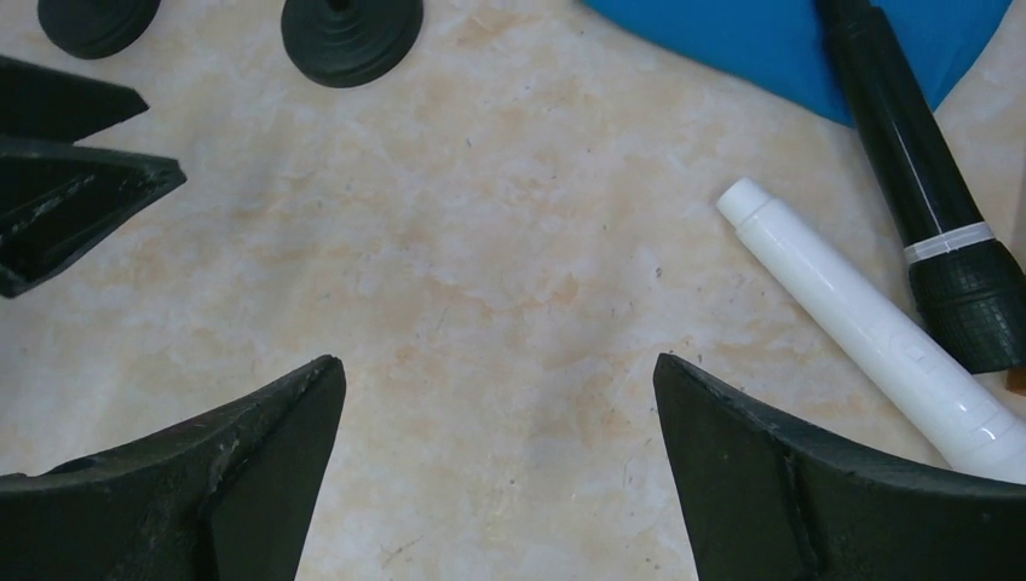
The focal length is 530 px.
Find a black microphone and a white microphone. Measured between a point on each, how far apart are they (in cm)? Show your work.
Black microphone: pixel (967, 279), depth ≈ 25.0 cm
White microphone: pixel (960, 416), depth ≈ 24.2 cm
Difference across the image ≈ 6.6 cm
Depth difference = 25.0 - 24.2 = 0.8 cm
Distance = √(difference across the image² + depth difference²) = √(6.6² + 0.8²) = 6.6 cm
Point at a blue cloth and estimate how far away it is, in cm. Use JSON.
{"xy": [753, 36], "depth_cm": 32.0}
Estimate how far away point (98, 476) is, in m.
0.066
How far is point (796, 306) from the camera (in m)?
0.300
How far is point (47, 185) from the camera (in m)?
0.214
